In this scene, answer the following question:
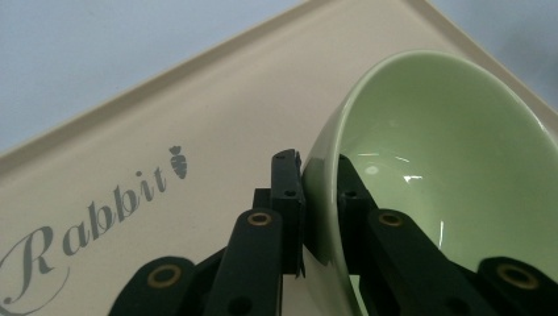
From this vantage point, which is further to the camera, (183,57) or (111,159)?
(183,57)

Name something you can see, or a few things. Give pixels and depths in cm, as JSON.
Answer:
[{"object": "bowl", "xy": [428, 163], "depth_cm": 13.8}, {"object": "tray", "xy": [198, 132], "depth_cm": 16.9}]

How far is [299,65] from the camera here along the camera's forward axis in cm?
20.5

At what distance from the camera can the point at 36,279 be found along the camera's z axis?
0.413 ft

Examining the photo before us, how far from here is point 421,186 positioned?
14.7cm

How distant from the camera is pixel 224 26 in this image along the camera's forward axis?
0.205 metres

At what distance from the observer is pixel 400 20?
0.249m

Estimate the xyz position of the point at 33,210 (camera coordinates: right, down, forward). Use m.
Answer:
(-0.117, 0.025, 0.135)

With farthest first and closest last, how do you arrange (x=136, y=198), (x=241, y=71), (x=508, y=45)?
(x=508, y=45) → (x=241, y=71) → (x=136, y=198)

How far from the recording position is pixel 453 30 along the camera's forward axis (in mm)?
246

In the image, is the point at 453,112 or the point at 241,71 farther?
the point at 241,71

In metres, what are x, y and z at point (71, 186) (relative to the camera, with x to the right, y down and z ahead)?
(-0.104, 0.015, 0.143)

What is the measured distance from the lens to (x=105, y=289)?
0.130 metres

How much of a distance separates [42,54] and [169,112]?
0.270ft

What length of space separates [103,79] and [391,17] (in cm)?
23.1

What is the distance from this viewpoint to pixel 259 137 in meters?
0.177

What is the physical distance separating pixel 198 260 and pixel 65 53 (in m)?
0.147

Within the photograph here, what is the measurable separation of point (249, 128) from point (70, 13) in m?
0.138
